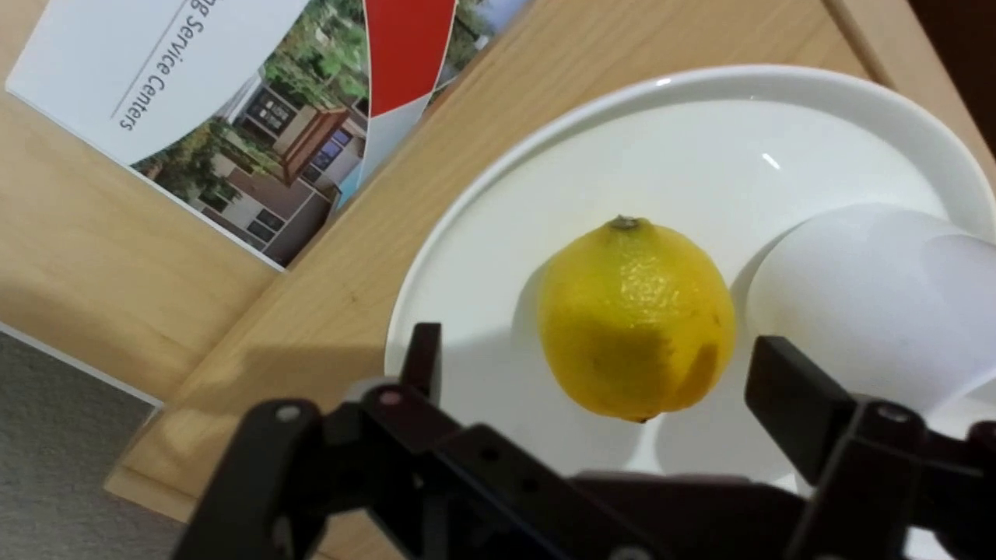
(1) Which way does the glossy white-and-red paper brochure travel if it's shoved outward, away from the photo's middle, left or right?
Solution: left
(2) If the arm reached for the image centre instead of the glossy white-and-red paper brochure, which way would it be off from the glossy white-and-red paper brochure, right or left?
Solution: right
